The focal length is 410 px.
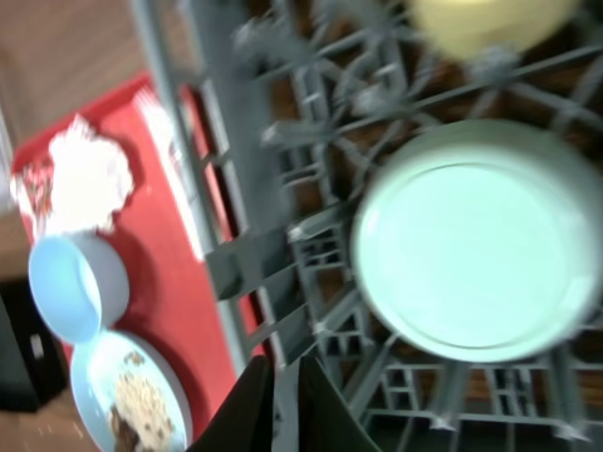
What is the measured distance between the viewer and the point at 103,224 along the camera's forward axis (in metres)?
0.404

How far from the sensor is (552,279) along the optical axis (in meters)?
0.162

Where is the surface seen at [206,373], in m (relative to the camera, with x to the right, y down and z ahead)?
(-0.093, 0.145, 0.396)

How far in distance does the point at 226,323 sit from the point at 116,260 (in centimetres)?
22.2

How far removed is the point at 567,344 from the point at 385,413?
126 mm

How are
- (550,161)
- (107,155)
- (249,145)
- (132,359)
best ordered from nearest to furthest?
1. (550,161)
2. (249,145)
3. (107,155)
4. (132,359)

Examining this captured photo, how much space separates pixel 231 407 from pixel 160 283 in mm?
357

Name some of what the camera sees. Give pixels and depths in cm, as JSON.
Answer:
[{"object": "mint bowl", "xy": [476, 239], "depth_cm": 17.2}]

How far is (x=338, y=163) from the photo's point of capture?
11.01 inches

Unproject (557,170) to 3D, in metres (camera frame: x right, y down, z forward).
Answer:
(0.097, -0.021, 0.158)

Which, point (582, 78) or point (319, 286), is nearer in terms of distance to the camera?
point (582, 78)

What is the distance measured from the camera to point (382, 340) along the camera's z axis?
28.9cm

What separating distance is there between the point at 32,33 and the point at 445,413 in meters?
0.511

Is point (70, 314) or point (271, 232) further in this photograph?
point (70, 314)

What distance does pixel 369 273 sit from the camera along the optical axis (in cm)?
19.7

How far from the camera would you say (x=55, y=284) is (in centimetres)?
44.1

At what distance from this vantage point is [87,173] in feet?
1.275

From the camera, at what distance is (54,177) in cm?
40.1
